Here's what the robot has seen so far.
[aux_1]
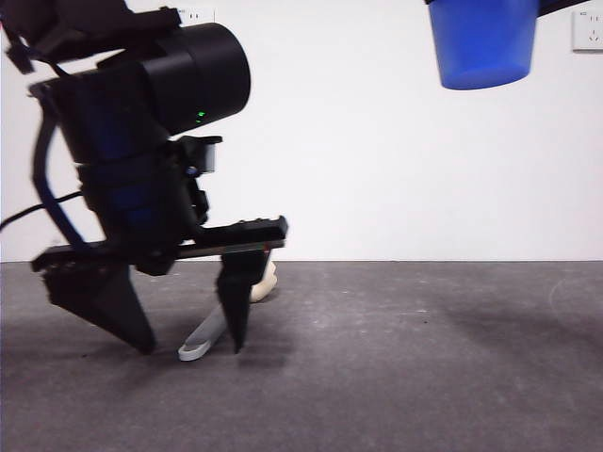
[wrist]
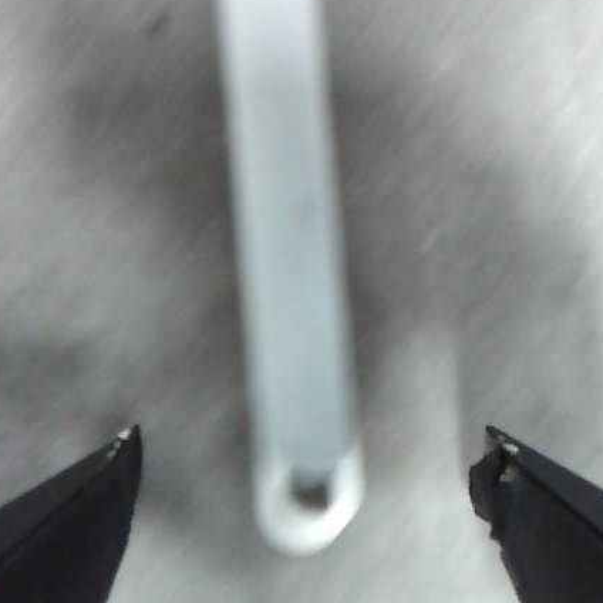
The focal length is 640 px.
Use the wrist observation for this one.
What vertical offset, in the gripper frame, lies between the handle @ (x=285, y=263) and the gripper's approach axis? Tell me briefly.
About 1.3 inches up.

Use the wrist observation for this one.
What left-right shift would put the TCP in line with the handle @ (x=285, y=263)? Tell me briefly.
0.2 inches to the left.

